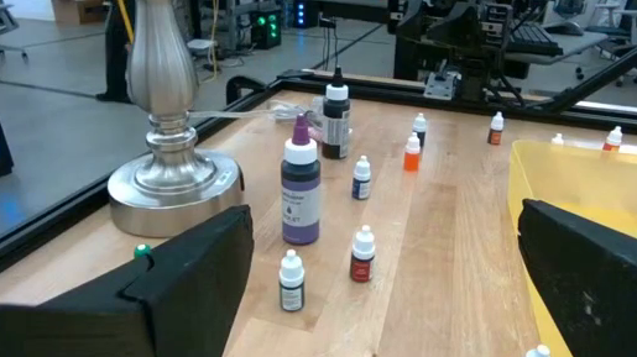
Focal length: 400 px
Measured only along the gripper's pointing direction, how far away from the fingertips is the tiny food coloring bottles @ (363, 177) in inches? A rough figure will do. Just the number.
12
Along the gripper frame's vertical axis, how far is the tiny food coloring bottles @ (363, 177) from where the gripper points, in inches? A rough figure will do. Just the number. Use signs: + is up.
-5
